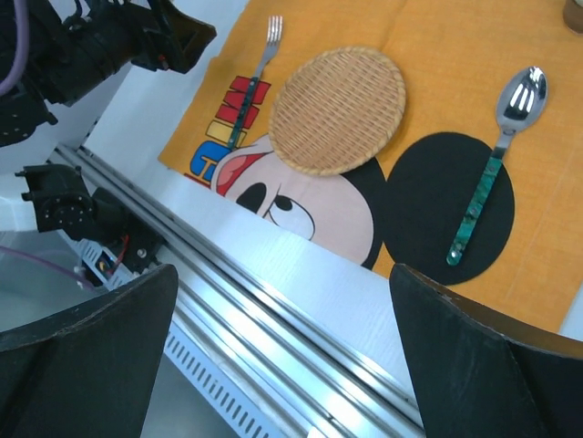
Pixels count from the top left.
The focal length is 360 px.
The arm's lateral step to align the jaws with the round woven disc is 7 cm to the right.
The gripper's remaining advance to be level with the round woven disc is 33 cm.
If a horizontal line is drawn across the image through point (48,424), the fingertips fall above it.
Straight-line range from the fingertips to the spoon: 34 cm.
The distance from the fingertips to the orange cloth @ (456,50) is 40 cm.
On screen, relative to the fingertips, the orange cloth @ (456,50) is higher.
